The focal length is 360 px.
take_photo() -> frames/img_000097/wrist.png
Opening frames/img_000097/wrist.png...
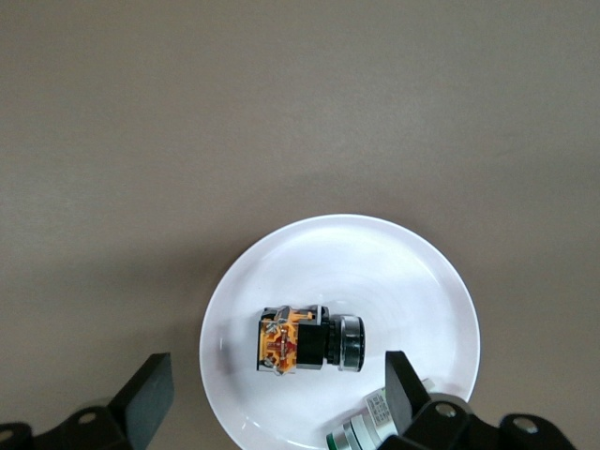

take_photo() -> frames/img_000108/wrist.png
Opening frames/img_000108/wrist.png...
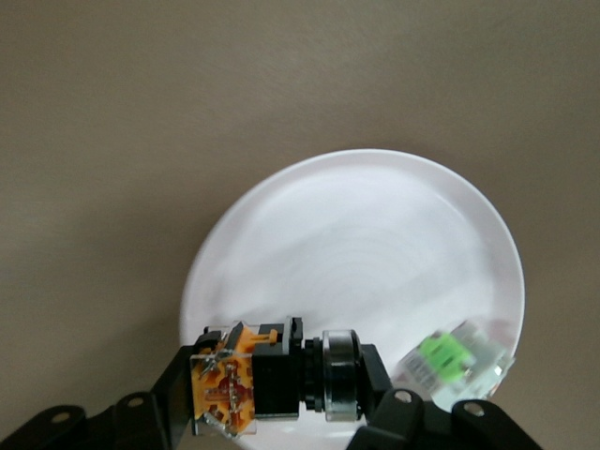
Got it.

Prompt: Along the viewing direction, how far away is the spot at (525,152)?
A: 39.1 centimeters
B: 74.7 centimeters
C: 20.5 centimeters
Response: C

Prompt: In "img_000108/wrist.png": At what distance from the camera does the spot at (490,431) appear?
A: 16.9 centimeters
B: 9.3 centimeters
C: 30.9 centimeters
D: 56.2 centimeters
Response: B

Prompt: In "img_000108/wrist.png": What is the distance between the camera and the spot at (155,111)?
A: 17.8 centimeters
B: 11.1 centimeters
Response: A

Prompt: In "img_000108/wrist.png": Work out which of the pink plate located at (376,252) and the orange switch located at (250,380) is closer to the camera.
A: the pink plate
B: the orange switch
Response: B

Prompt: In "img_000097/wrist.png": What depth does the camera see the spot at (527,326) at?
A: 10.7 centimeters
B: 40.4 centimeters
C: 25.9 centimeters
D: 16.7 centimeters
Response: C

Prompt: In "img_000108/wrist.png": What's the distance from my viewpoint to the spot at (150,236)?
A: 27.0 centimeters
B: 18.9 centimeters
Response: B

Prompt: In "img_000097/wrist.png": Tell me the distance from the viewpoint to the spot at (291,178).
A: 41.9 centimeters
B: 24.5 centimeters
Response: B

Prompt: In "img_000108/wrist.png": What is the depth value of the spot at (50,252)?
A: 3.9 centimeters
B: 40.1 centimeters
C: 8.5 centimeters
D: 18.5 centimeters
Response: D

